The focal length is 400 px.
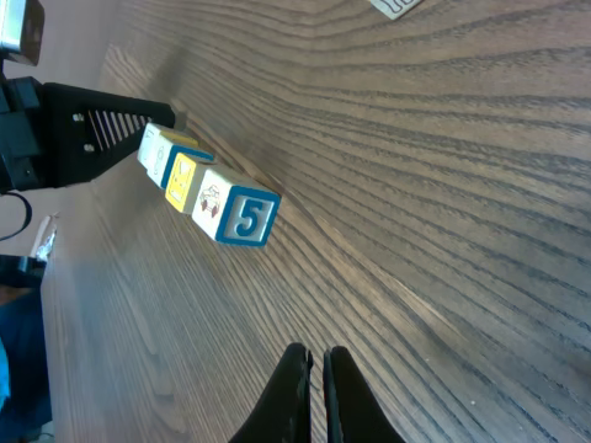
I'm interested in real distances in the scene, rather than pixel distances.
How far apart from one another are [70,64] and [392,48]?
24.18 inches

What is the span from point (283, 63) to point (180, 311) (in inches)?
6.98

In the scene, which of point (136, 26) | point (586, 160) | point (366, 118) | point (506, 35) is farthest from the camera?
point (136, 26)

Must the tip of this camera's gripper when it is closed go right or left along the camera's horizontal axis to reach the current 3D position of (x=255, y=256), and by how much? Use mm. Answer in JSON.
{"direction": "left", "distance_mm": 29}

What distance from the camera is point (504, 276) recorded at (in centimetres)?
11.6

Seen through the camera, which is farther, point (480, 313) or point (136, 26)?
point (136, 26)

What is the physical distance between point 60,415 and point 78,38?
515mm

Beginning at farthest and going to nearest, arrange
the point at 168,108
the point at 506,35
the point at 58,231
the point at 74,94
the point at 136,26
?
the point at 58,231 > the point at 136,26 > the point at 168,108 > the point at 74,94 > the point at 506,35

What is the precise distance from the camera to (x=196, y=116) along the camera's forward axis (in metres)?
0.310

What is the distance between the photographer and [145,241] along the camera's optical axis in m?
0.353

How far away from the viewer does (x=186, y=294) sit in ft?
0.911

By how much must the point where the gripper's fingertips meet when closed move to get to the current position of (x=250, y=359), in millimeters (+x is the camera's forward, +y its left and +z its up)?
(116, 31, -38)

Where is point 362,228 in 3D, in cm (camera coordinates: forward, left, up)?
(16.3, -2.8, -0.3)

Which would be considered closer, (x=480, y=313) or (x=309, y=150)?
(x=480, y=313)

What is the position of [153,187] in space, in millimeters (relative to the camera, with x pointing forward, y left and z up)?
(359, 123, 30)

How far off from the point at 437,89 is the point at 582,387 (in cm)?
10.6

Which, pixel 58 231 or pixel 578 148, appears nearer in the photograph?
pixel 578 148

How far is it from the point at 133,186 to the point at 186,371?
0.689 ft

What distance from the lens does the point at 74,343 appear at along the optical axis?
1.591ft

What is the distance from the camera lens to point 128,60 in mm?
491

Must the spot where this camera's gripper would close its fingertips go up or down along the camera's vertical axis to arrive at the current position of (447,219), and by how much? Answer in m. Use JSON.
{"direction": "up", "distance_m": 0.035}

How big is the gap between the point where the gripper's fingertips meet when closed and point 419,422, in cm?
6.0

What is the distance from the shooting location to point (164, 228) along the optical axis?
32.6 centimetres

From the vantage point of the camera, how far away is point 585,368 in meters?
0.097

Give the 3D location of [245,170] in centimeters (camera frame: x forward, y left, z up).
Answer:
(24.1, 2.9, 3.0)

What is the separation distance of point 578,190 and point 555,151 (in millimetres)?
13

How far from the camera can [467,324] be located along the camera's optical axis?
12.3 centimetres
